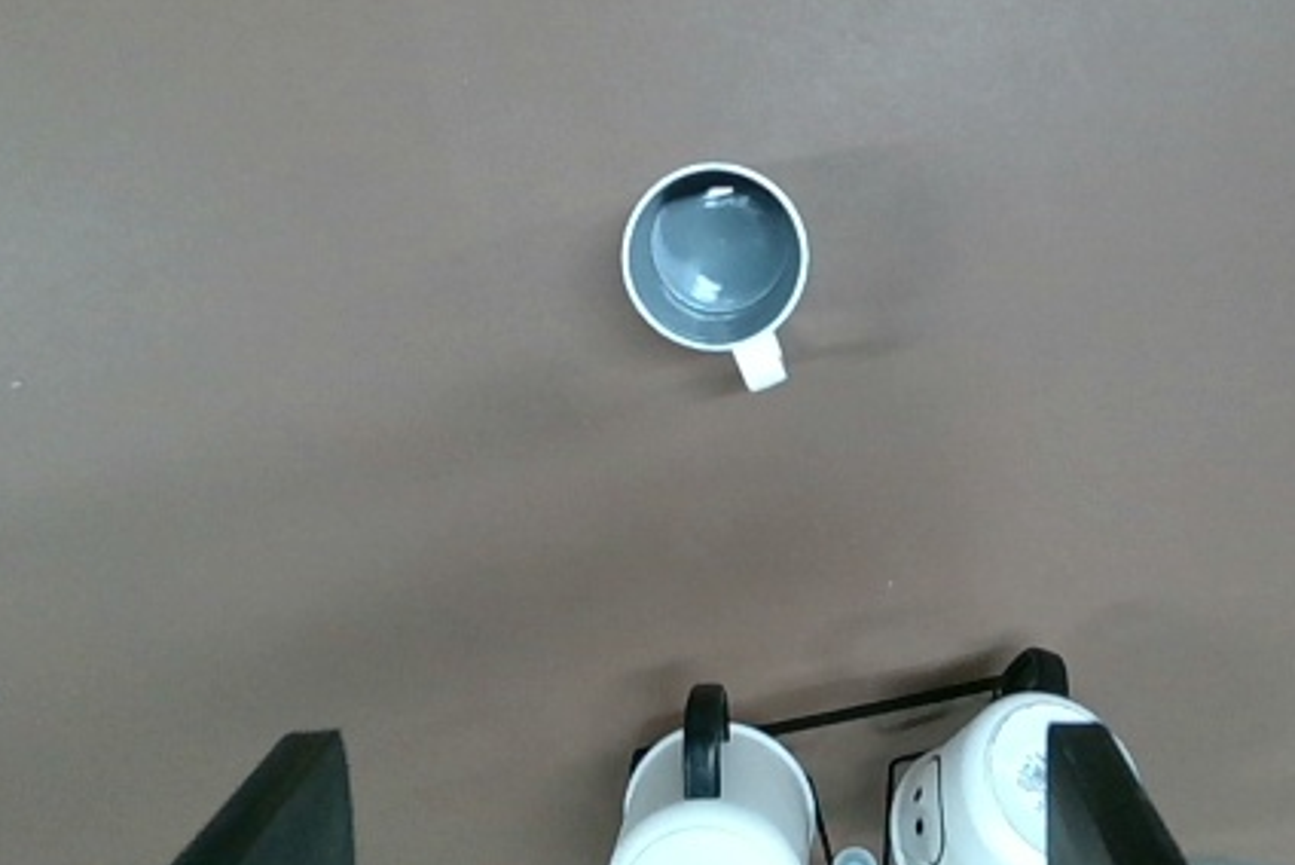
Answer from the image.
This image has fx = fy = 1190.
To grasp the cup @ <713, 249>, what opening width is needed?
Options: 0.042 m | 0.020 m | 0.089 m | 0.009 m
0.089 m
